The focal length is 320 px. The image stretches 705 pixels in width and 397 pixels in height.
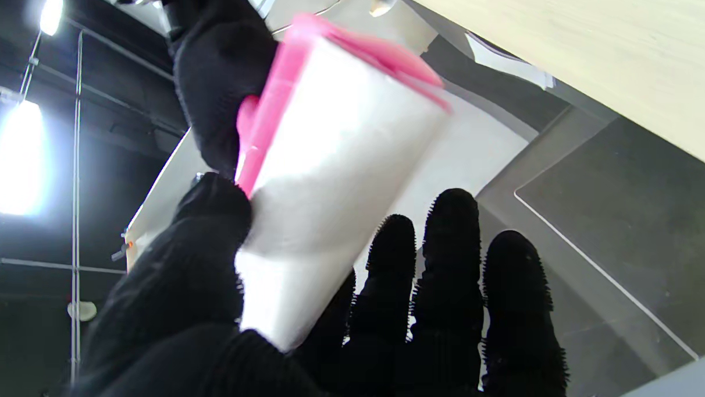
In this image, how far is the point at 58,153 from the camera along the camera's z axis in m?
2.975

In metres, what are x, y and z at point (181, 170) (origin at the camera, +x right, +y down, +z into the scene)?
(-0.581, -0.093, 1.074)

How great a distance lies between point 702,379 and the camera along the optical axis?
0.759 feet

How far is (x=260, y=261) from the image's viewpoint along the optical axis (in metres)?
0.097

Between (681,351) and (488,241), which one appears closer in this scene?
(681,351)

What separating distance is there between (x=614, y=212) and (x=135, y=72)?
6.186 meters

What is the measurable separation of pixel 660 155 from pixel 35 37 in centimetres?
546.1

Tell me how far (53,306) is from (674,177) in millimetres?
3102

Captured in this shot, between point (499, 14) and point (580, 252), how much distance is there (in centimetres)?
33.9

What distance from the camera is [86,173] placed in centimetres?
309.4

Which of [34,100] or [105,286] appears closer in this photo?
[105,286]

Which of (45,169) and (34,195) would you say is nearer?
(34,195)

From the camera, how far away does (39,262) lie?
7.298 ft

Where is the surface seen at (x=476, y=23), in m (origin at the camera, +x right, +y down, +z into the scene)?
(0.198, -0.279, 0.517)

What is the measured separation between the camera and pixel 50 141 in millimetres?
2995

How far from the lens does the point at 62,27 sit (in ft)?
13.735

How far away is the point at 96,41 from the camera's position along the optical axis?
4.646 m

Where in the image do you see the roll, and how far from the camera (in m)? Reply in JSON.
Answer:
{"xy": [334, 172], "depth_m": 0.090}
